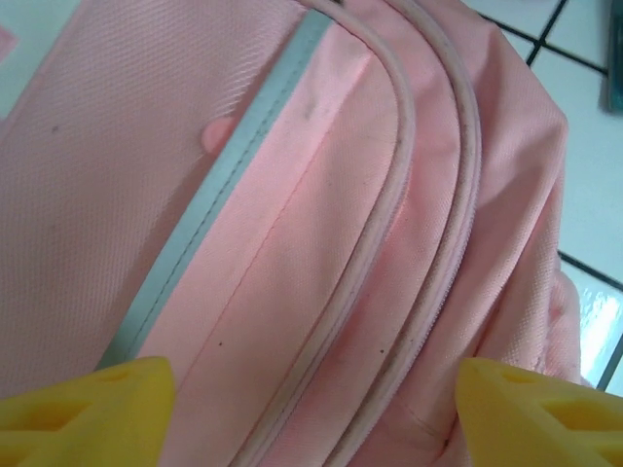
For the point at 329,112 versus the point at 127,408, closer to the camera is the point at 127,408.
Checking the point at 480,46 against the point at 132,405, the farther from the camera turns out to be the point at 480,46.
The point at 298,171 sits 0.124m from the camera.
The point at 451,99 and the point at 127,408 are 0.126m apart.
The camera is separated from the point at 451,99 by 0.127m.
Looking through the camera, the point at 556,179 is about 0.123m away.
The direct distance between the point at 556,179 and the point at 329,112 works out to 0.076m.
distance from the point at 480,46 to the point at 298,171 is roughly 0.081m
